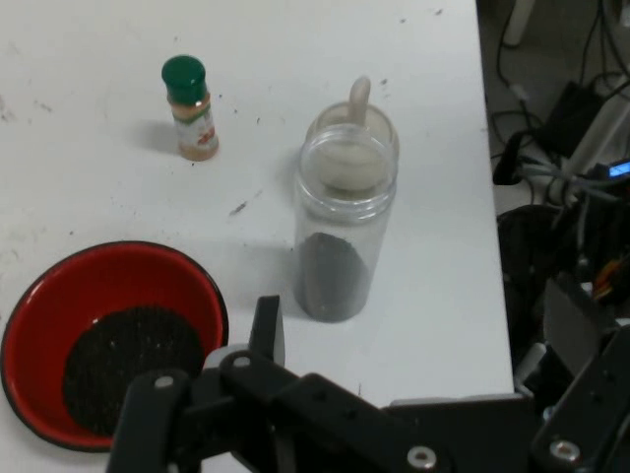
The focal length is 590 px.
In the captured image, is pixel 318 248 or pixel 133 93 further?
pixel 133 93

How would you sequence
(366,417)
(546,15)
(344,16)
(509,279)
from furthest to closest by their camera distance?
(546,15) > (509,279) > (344,16) > (366,417)

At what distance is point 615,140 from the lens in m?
1.318

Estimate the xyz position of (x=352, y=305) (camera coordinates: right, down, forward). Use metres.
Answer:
(0.029, 0.056, 0.475)

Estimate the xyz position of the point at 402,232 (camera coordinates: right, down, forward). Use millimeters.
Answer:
(78, -4, 543)

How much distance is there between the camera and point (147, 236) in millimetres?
531

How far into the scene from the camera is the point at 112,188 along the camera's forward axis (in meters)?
0.555

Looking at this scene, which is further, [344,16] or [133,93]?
[344,16]

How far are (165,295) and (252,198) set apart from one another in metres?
0.128

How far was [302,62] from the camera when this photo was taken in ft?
2.127

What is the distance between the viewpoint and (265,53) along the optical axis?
653 millimetres

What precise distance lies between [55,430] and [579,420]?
0.370 m

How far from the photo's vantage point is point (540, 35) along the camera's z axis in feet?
4.828

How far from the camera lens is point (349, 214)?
1.158 feet

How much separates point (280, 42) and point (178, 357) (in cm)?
37.6

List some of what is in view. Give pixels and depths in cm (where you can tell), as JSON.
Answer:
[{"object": "clear jar", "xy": [340, 233]}, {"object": "red bowl", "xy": [58, 296], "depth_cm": 44.8}, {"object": "beige pot", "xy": [357, 118]}]

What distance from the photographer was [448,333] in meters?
0.494

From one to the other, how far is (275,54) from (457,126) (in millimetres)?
212
